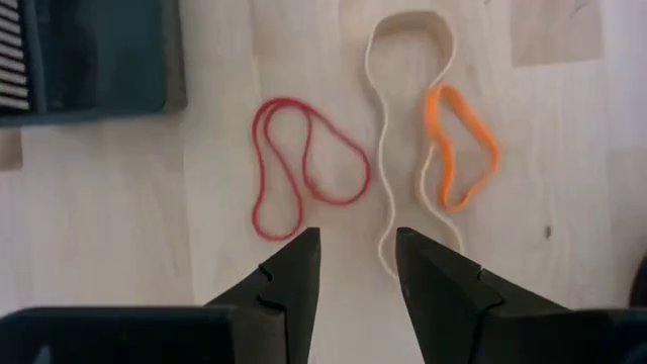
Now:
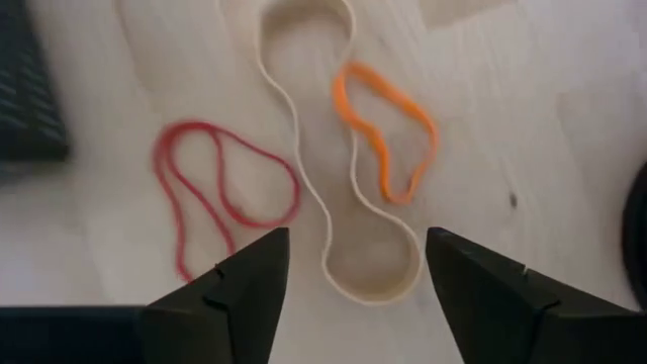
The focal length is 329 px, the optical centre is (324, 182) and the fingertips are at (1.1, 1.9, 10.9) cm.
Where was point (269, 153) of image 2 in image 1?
[351, 142]
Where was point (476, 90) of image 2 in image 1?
[541, 129]
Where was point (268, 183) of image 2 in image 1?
[344, 167]
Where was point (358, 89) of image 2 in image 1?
[442, 107]
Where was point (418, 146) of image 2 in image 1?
[479, 166]
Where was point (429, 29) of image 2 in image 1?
[514, 67]
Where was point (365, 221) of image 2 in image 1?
[420, 219]
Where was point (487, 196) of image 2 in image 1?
[526, 222]
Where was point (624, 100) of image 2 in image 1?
out of view
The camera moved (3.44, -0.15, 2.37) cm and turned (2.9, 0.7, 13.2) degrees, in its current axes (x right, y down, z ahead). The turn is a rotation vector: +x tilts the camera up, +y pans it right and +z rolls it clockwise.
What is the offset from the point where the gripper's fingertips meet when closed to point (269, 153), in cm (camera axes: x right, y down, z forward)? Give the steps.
Same point in image 1: (351, 142)
Lens distortion: small
With the camera's turn undone = (351, 142) rotated by (-2.9, -0.7, -13.2) degrees = (339, 154)
Disparity in x = 339 − 269 = 70 px
Pixels from centre = 339 − 324 = 15 px
Depth = (focal length × move right − pixels from centre × move ahead) / disparity = (329 × 3.44 − 15 × 2.37) / 70 = (1131.76 − 35.55) / 70 = 1096.21 / 70 = 15.7 cm
Right of the camera = (x − centre x) × depth / focal length = (269 − 324) × 15.7 / 329 = -2.6 cm
Down from the camera = (y − centre y) × depth / focal length = (153 − 182) × 15.7 / 329 = -1.4 cm
Offset = (right, down, depth) − fingertips = (-2.6, -1.4, 15.7) − (1.1, 1.9, 10.9) = (-3.7, -3.3, 4.8) cm
Would closing now pinch that exact spot? no
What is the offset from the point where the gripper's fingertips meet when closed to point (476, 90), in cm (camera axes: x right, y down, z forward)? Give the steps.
Same point in image 1: (541, 129)
Lens distortion: small
With the camera's turn undone = (541, 129) rotated by (-2.9, -0.7, -13.2) degrees = (518, 99)
Disparity in x = 518 − 476 = 42 px
Pixels from centre = 518 − 324 = 194 px
Depth = (focal length × move right − pixels from centre × move ahead) / disparity = (329 × 3.44 − 194 × 2.37) / 42 = (1131.76 − 459.78) / 42 = 671.98 / 42 = 16.0 cm
Right of the camera = (x − centre x) × depth / focal length = (476 − 324) × 16.0 / 329 = 7.4 cm
Down from the camera = (y − centre y) × depth / focal length = (90 − 182) × 16.0 / 329 = -4.5 cm
Offset = (right, down, depth) − fingertips = (7.4, -4.5, 16.0) − (1.1, 1.9, 10.9) = (6.3, -6.4, 5.1) cm
Would closing now pinch that exact spot? no
